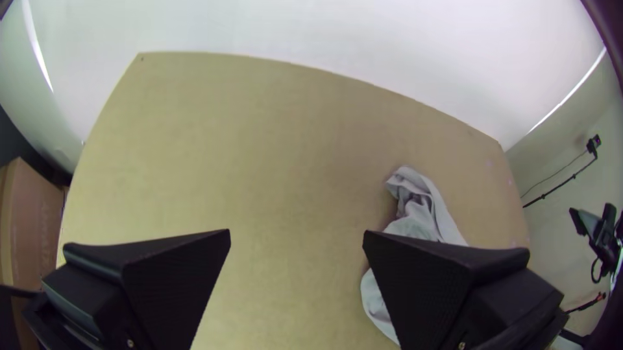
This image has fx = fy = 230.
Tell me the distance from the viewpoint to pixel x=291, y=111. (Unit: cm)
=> 35.8 cm
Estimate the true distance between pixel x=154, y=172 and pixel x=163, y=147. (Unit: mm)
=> 40 mm
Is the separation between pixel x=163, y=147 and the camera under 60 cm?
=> yes
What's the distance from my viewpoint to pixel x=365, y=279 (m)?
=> 0.250 m
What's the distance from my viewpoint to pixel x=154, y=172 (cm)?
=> 25.4 cm
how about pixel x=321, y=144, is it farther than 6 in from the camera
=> yes
